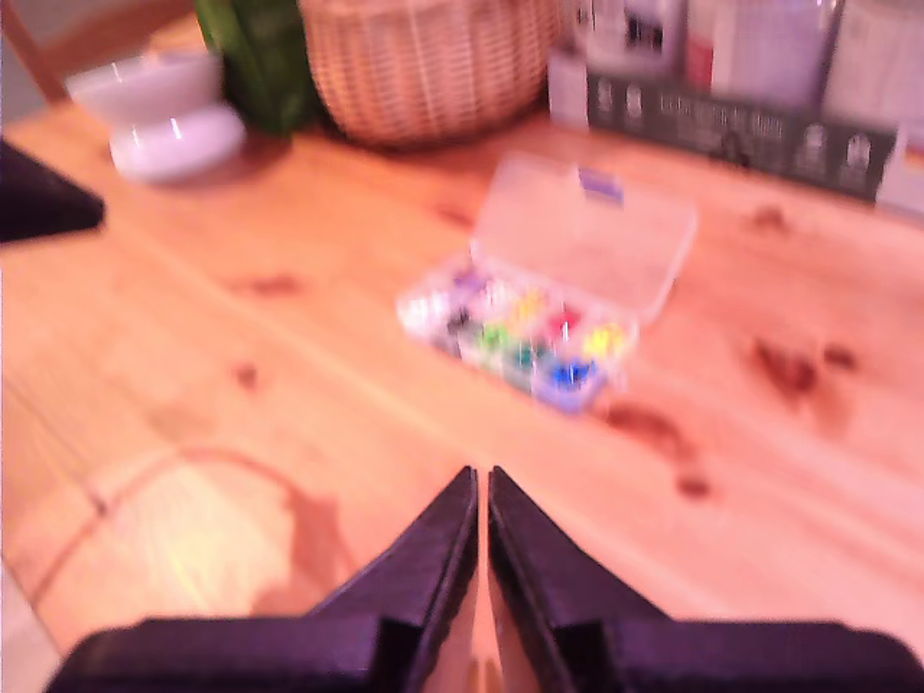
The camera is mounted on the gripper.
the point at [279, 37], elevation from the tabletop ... 0.08 m
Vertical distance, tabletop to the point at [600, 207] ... 0.03 m
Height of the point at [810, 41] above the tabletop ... 0.08 m
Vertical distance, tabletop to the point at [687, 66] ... 0.06 m
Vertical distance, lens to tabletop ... 0.25 m
